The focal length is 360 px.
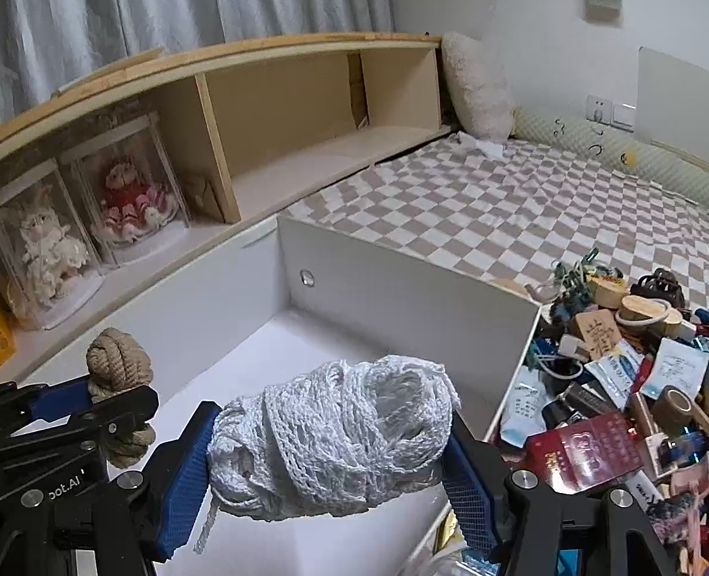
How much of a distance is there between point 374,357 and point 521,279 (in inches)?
10.01

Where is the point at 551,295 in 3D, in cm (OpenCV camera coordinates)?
(26.2, 0.5, 43.1)

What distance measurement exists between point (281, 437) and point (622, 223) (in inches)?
30.04

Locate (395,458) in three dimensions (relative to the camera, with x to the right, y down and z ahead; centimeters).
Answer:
(1.1, 4.3, 8.6)

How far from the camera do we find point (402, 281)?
300 millimetres

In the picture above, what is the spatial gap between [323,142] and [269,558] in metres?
0.954

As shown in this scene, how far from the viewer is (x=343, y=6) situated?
0.888 metres

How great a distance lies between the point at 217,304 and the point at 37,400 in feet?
0.671

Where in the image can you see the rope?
[117, 362]

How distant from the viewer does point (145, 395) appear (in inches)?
6.31

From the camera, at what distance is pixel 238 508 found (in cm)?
8.3

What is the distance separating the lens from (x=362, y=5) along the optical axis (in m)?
0.933

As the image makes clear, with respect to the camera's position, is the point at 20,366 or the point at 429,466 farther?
the point at 20,366

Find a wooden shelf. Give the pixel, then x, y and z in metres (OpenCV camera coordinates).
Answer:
(218, 157), at (-0.195, -0.194, 0.482)

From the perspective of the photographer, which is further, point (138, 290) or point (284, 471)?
point (138, 290)

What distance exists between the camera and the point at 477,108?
33.89 inches

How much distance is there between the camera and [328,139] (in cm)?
96.4

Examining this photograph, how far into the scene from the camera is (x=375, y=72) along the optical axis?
960 millimetres

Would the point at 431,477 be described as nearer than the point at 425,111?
Yes
